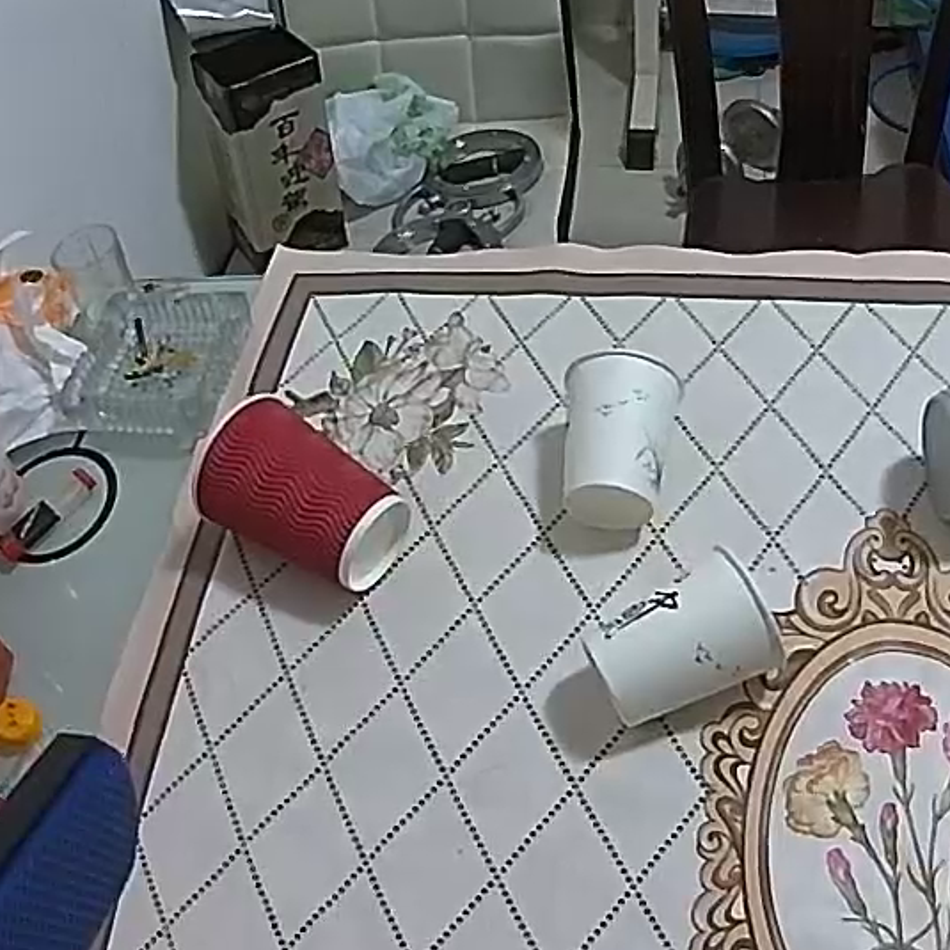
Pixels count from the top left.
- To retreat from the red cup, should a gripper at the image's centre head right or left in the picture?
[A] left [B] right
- B
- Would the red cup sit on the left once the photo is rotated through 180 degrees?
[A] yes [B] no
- B
